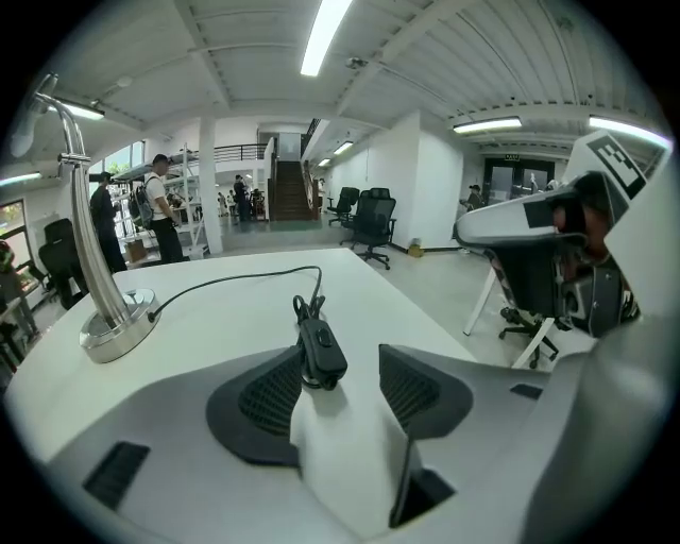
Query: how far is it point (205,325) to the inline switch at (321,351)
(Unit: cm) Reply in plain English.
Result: From point (205,325) to the inline switch at (321,351) it is 17.7 centimetres.
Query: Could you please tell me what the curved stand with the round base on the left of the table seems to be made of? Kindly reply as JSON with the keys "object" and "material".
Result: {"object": "curved stand with round base", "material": "shiny metal"}
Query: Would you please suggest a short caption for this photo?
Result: Fisheye view of a white table in a busy workspace
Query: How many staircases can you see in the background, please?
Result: One staircase
